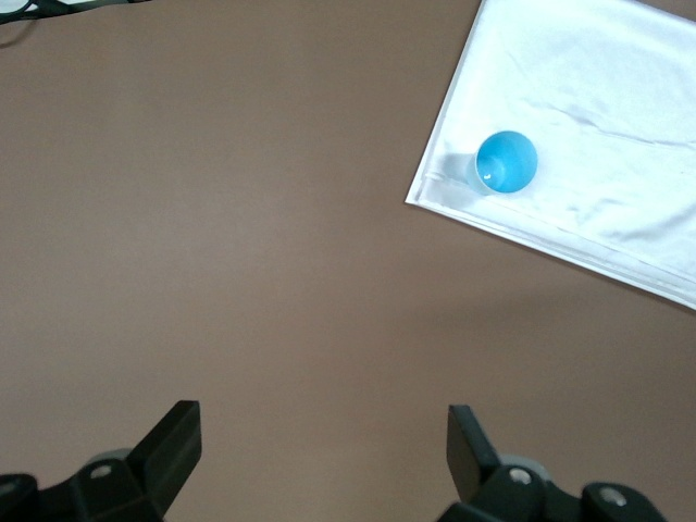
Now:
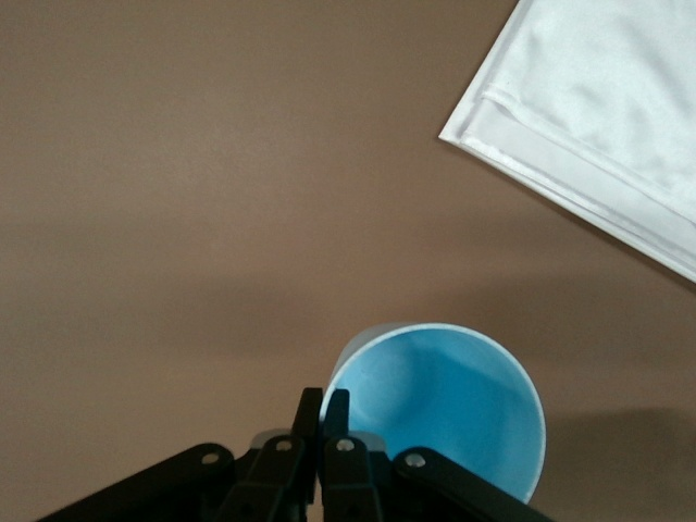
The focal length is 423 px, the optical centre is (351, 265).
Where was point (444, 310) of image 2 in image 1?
[427, 304]
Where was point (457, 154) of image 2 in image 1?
[418, 211]
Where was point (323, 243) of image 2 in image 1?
[347, 275]
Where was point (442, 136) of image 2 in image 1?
[406, 201]
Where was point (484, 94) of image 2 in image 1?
[426, 175]
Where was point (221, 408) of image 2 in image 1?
[296, 394]
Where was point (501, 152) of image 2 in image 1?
[442, 205]
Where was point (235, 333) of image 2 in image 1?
[299, 341]
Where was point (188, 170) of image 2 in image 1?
[258, 244]
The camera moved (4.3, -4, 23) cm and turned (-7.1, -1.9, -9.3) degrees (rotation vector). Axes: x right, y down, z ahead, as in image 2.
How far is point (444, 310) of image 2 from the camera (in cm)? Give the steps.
Same point in image 1: (427, 304)
Lens distortion: small
Corrected for the turn = (427, 304) rotated by (7.1, 1.9, 9.3) degrees = (438, 265)
Shift in y = 265 - 310 = -45 px
Pixels from centre = 265 - 265 = 0 px
Depth = (focal length × move down - pixels from centre × move ahead) / shift = (423 × (-4) - 0 × 23) / (-45) = (-1692 - 0) / (-45) = -1692 / (-45) = 37.6 cm
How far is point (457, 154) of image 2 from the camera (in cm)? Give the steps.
Same point in image 1: (418, 211)
Lens distortion: small
Corrected for the turn = (418, 211) rotated by (7.1, 1.9, 9.3) degrees = (447, 169)
Shift in y = 169 - 154 = 15 px
Pixels from centre = 169 - 265 = -96 px
Depth = (focal length × move down - pixels from centre × move ahead) / shift = (423 × (-4) - (-96) × 23) / 15 = (-1692 - (-2208)) / 15 = 516 / 15 = 34.4 cm
